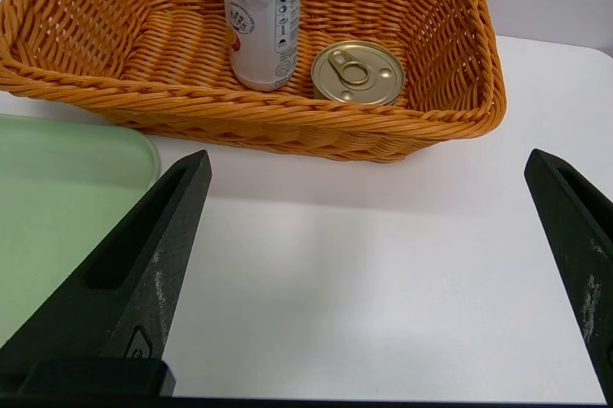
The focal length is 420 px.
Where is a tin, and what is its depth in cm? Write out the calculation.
Position in the image: (357, 71)
Endpoints: (311, 70), (404, 74)
Size in the image = √((404 - 311)² + (74 - 70)²) = 93 px
Real size ≈ 6.7 cm
Distance = focal length × real size / size in the image = 420 × 6.7 / 93 = 30.3 cm
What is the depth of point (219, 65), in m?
0.339
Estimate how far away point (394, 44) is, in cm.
37.0
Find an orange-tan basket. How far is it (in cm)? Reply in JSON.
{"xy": [105, 43], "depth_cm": 30.6}
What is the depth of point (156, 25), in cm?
34.7
